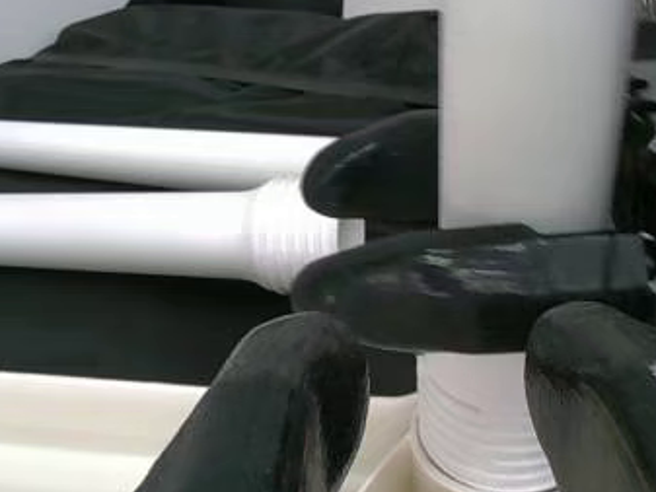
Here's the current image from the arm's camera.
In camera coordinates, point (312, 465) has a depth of 71 millimeters.
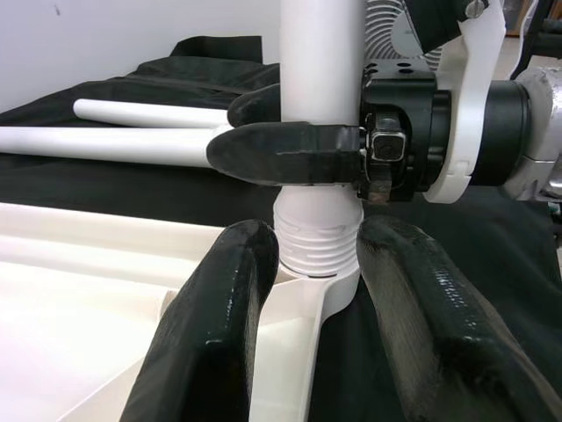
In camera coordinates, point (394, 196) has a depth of 168 millimeters.
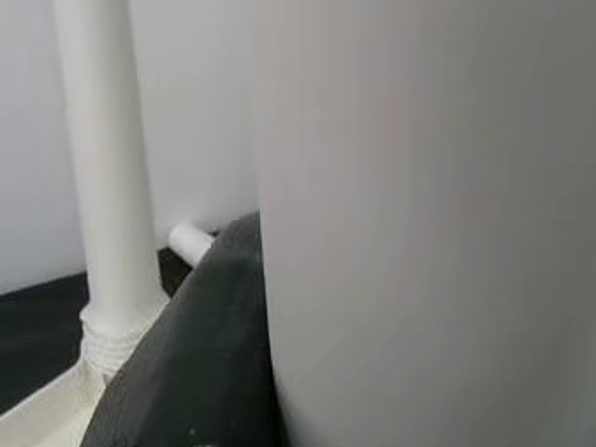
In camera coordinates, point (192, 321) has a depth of 67 millimeters.
